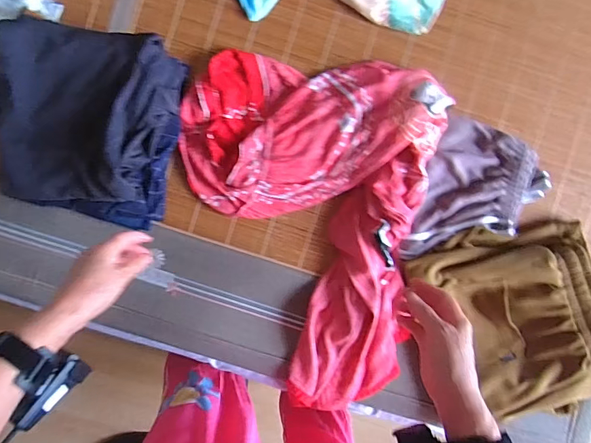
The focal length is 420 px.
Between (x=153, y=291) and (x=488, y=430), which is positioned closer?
(x=488, y=430)

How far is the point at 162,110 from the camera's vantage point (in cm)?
58.0

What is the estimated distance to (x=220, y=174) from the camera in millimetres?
632

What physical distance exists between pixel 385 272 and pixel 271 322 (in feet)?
0.62

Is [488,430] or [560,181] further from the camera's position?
[560,181]

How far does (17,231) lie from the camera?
2.115ft

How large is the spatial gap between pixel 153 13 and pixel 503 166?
1.904 feet

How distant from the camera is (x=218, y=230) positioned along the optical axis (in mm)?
652

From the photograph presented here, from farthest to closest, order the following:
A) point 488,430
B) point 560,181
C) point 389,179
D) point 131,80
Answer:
point 560,181
point 389,179
point 131,80
point 488,430

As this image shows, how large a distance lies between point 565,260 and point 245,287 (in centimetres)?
47.4

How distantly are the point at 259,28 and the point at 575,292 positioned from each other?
0.61 m

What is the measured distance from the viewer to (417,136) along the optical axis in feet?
1.93

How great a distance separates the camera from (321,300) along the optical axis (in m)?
0.64

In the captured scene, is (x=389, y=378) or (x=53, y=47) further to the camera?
(x=389, y=378)

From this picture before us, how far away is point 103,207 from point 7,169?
14.5 cm

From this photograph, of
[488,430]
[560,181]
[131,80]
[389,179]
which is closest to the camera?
[488,430]

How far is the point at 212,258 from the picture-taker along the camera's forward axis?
0.65 metres

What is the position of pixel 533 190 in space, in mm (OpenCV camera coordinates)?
(365, -47, 636)

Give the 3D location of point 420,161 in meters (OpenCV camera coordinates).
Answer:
(0.180, -0.086, 0.601)

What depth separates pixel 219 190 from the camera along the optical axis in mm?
634

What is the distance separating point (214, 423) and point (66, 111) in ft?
1.57

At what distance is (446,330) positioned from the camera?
0.44 metres

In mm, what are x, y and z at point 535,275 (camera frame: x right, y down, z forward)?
(343, 77, 599)
